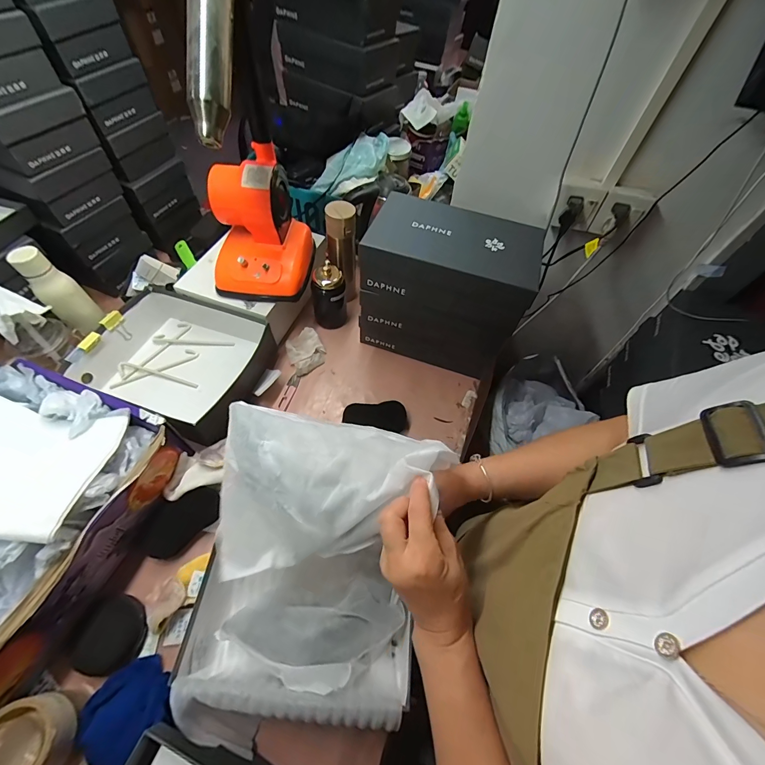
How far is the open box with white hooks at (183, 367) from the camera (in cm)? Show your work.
Edge pixels: (76, 358), (225, 436)
True size: about 35.2 cm
Apparent size = sqrt((225 - 76)^2 + (436 - 358)^2) = 168 px
Focal length: about 350 px
Distance from the camera = focal length * true size / apparent size = 350 * 35.2 / 168 = 73.3 cm
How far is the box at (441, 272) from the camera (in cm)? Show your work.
Edge pixels: (361, 241), (538, 285)
True size: about 33.5 cm
Apparent size = sqrt((538 - 361)^2 + (285 - 241)^2) = 182 px
Distance from the camera = focal length * true size / apparent size = 350 * 33.5 / 182 = 64.4 cm
